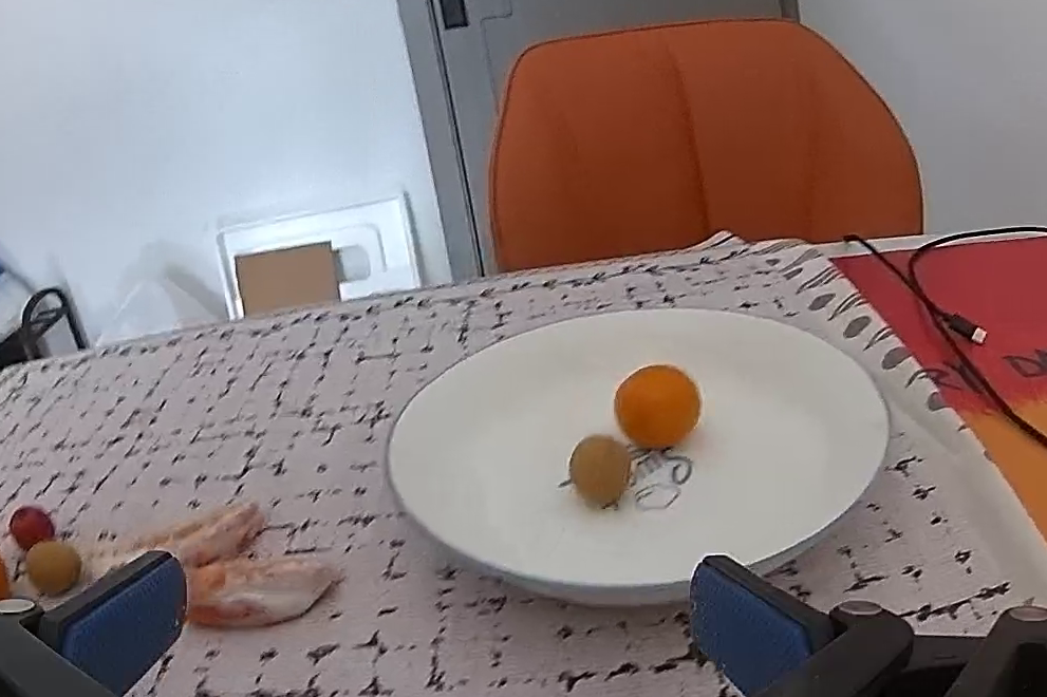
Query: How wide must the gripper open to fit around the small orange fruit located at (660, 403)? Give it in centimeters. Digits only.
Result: 3.7
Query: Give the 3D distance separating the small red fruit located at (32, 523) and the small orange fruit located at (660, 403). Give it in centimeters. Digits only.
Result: 30.2
